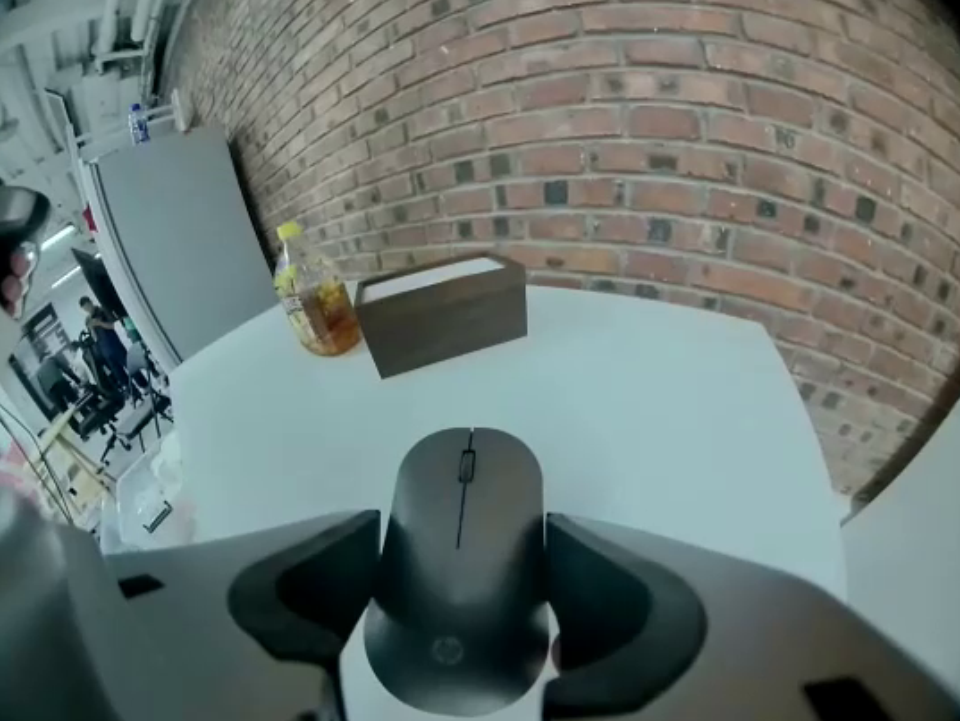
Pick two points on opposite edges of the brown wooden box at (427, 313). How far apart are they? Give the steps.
True size ≈ 19.6 cm
Edges: (364, 332), (524, 284)
Apparent size = √((524 − 364)² + (332 − 284)²) = 167 px
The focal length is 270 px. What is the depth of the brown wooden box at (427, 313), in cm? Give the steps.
Depth = focal length × true size / apparent size = 270 × 19.6 / 167 = 31.7 cm
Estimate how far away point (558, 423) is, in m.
0.235
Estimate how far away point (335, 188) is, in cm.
62.2
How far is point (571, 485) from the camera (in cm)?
18.6
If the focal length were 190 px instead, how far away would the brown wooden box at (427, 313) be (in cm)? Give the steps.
Depth = focal length × true size / apparent size = 190 × 19.6 / 167 = 22.3 cm
